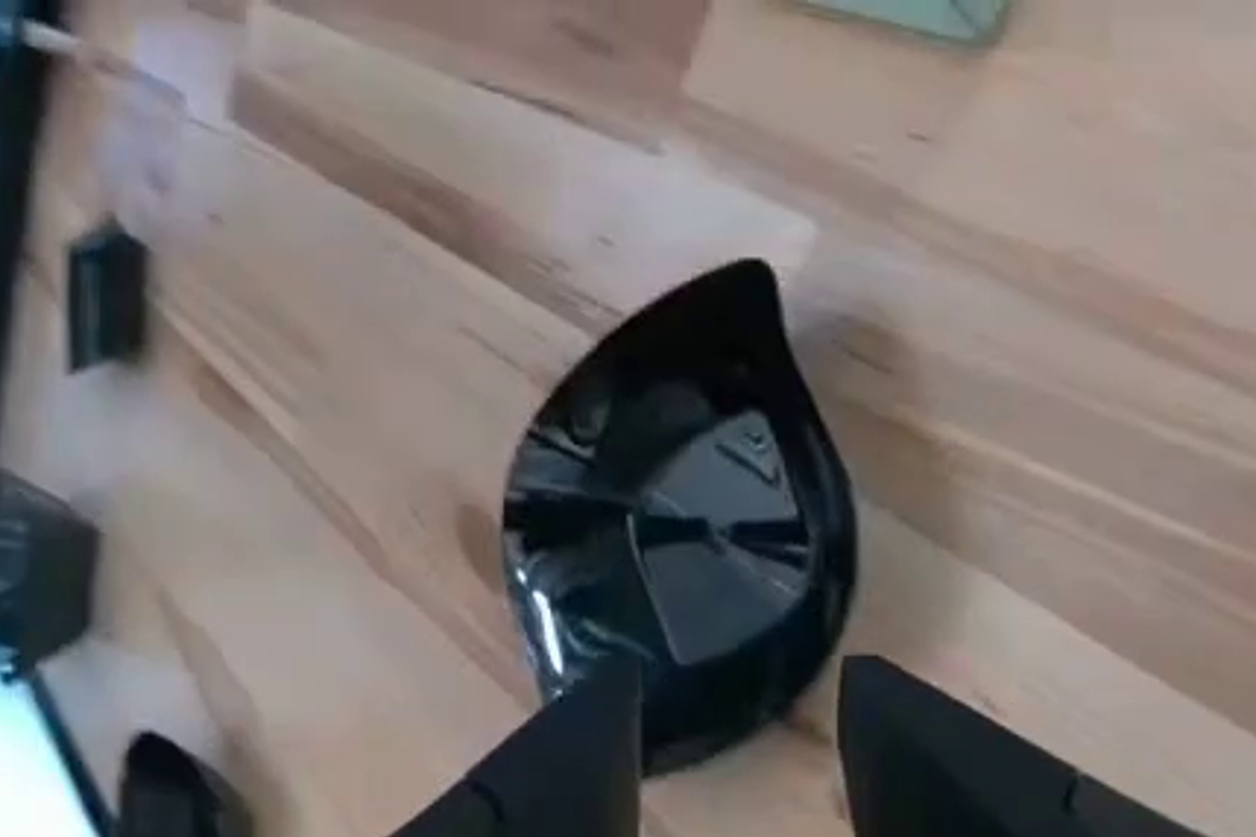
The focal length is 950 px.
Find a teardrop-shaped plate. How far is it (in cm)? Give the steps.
Pixel: (689, 528)
Opposite edges: (603, 337), (748, 736)
Size in the image = sqrt((748 - 603)^2 + (736 - 337)^2) = 425 px
Real size ≈ 8.0 cm
Depth = focal length * real size / size in the image = 950 * 8.0 / 425 = 17.9 cm
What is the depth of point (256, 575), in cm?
34.8
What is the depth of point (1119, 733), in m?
0.155
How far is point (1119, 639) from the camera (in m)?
0.155
